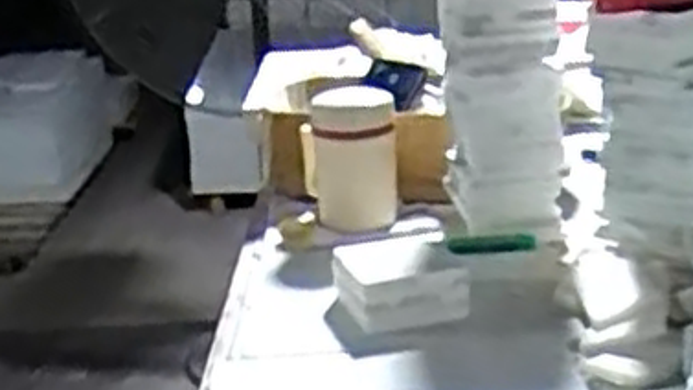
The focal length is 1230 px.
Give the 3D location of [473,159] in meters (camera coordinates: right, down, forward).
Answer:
(0.129, -0.037, 1.254)

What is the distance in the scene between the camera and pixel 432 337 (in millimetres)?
1075

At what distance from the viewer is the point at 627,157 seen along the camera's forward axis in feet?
3.81

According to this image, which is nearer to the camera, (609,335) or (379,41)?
(609,335)

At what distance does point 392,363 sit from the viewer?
1042mm

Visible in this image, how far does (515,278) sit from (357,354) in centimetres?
22.4

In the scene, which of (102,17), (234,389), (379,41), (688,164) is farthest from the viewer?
(102,17)

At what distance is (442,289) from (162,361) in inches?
68.96

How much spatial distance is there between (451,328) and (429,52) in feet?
2.76

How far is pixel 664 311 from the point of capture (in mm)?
1061

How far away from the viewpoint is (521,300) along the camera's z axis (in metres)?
1.16

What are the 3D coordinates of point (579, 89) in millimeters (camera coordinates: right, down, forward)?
(322, -146, 1694)

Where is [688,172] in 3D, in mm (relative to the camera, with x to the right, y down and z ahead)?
(325, -22, 1163)

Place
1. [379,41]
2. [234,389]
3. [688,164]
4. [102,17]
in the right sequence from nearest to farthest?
[234,389]
[688,164]
[379,41]
[102,17]

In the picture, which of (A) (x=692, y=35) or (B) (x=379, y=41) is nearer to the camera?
(A) (x=692, y=35)

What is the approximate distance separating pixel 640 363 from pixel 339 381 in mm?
250

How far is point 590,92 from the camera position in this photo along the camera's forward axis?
1.70 metres

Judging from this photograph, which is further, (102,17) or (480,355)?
(102,17)

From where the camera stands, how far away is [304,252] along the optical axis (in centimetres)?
128.0

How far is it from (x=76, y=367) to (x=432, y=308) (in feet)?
6.07

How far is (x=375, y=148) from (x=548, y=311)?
325 millimetres

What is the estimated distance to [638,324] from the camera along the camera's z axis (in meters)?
1.05

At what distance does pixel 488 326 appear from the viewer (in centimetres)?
111.3
